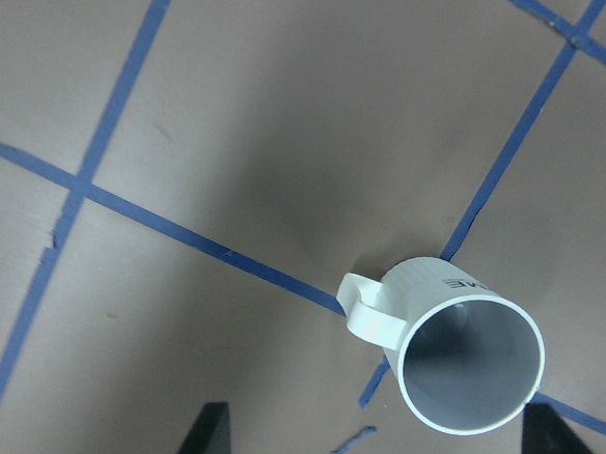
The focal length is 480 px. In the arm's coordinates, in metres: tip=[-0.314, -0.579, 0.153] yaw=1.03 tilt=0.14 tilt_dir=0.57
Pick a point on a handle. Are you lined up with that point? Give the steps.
Handle: pixel (381, 329)
Spot straight below the gripper: (320, 278)
Offset right in the image ~ 0.025 m
Offset up in the image ~ -0.008 m
Image right, in the arm's axes = (cos(yaw), sin(yaw)) = (cos(1.03), sin(1.03)) = (0.515, 0.857)
Image up, in the arm's axes = (-sin(yaw), cos(yaw)) = (-0.857, 0.515)
Move = offset right * image right + offset up * image up = 0.025 * (0.515, 0.857) + (-0.008) * (-0.857, 0.515) = (0.020, 0.017) m
Goal = tip + move = (-0.314, -0.579) + (0.020, 0.017) = (-0.294, -0.562) m
Distance to move = sqrt(0.020**2 + 0.017**2) = 0.026 m
Lined up (within 0.02 m)? 0.026 >= 0.02, so no
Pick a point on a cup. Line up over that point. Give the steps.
Cup: pixel (464, 349)
Spot straight below the gripper: (320, 278)
Offset right in the image ~ 0.095 m
Offset up in the image ~ -0.048 m
Image right, in the arm's axes = (cos(yaw), sin(yaw)) = (cos(1.03), sin(1.03)) = (0.515, 0.857)
Image up, in the arm's axes = (-sin(yaw), cos(yaw)) = (-0.857, 0.515)
Move = offset right * image right + offset up * image up = 0.095 * (0.515, 0.857) + (-0.048) * (-0.857, 0.515) = (0.090, 0.057) m
Goal = tip + move = (-0.314, -0.579) + (0.090, 0.057) = (-0.224, -0.522) m
Distance to move = sqrt(0.090**2 + 0.057**2) = 0.107 m
Lined up before moving (within 0.02 m)? 0.107 >= 0.02, so no
